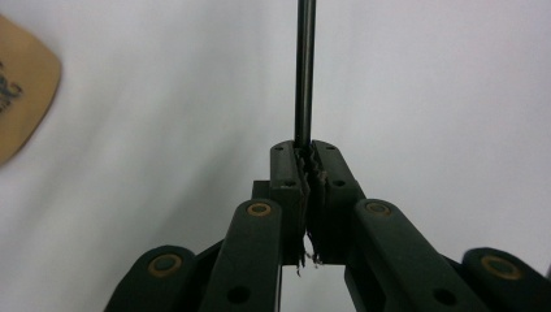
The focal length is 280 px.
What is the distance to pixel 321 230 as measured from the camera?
0.250 feet

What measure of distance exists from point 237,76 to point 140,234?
4.11 inches

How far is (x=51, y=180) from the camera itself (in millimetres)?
154

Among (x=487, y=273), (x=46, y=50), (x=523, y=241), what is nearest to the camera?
(x=487, y=273)

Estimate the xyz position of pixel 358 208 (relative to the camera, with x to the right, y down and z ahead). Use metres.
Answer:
(0.021, 0.013, 0.071)

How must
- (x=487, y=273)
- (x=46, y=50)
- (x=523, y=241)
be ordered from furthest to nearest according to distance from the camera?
(x=523, y=241) > (x=46, y=50) > (x=487, y=273)

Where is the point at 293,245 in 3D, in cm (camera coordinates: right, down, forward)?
(0.5, 2.4, 7.5)

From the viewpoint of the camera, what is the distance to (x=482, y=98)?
0.17 m

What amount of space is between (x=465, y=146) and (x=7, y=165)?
26.3 cm

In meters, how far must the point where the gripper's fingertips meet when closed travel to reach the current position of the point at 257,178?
0.05

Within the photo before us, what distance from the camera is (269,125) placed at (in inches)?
6.46

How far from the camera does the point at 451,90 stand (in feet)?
0.57

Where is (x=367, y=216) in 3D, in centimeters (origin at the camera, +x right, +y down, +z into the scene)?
(2.2, 1.4, 6.8)

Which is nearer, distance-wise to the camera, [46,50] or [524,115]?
[46,50]

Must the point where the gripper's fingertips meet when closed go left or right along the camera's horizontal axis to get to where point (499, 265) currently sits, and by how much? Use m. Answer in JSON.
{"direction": "right", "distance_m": 0.034}

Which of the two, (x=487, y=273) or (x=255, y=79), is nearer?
(x=487, y=273)

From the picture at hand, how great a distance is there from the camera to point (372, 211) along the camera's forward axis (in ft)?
0.23

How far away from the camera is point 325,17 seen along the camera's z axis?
170 millimetres

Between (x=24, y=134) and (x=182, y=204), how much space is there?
0.287 feet

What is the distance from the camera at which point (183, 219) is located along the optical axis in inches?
6.20

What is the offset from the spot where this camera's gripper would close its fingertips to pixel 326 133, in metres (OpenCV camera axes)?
(0.020, -0.021, 0.052)

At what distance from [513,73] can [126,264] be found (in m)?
0.26

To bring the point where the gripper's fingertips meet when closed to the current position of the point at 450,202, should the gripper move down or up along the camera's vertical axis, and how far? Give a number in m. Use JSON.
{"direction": "down", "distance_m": 0.020}

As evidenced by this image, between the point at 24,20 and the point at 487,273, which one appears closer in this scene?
the point at 487,273

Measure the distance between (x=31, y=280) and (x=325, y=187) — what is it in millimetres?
171

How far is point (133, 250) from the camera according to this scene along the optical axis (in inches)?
6.09

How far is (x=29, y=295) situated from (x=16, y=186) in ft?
0.19
